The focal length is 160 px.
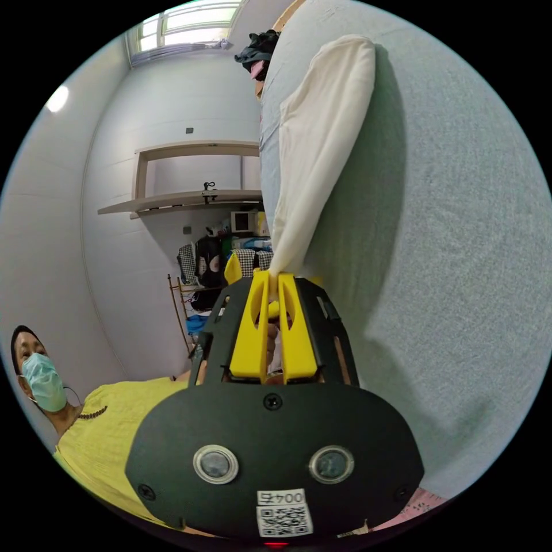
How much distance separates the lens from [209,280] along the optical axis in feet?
4.968

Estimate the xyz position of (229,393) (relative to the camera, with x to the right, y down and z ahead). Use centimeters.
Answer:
(-1.7, 3.9, 4.7)

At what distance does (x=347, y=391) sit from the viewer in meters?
0.048

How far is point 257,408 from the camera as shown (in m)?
0.044

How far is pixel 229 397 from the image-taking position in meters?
0.046

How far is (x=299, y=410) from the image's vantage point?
0.142ft

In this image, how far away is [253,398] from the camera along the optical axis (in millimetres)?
46

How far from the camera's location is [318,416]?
0.041 metres

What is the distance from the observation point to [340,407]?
43mm

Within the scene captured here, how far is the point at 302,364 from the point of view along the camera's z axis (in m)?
0.064
